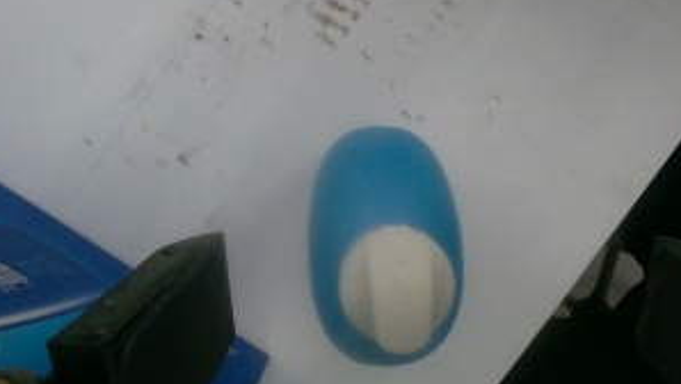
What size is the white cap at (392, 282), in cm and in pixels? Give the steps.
Actual size ~ 3.1 cm
Opposite edges: (351, 251), (441, 320)
Size in the image = sqrt((441 - 351)**2 + (320 - 251)**2) = 113 px
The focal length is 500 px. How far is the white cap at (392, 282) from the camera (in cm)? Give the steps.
Distance = focal length * actual size / size in the image = 500 * 3.1 / 113 = 13.7 cm
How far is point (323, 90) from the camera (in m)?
0.32
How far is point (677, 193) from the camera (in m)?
0.45
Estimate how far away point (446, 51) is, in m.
0.32
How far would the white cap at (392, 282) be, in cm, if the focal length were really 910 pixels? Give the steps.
Distance = focal length * actual size / size in the image = 910 * 3.1 / 113 = 25.0 cm
